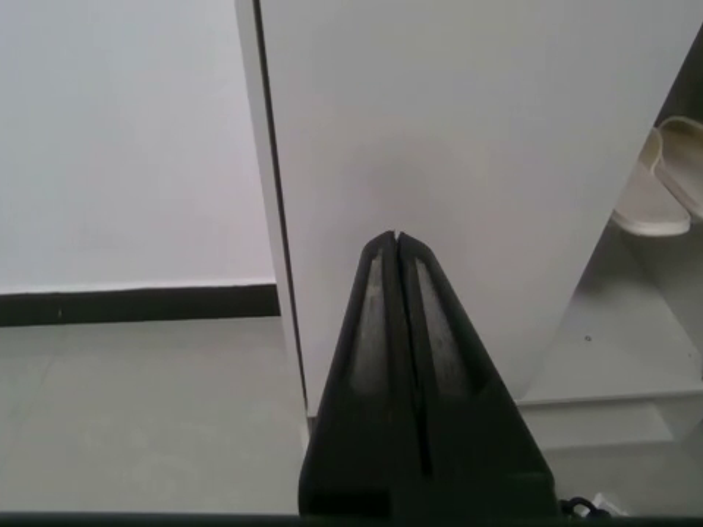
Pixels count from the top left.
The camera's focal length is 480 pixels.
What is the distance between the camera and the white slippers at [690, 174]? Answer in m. 0.466 metres
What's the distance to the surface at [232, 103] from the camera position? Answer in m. 0.553 metres
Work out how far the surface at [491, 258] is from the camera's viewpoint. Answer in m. 0.363 metres
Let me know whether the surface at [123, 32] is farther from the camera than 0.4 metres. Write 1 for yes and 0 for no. 1
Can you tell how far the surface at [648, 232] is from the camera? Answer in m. 0.404 metres
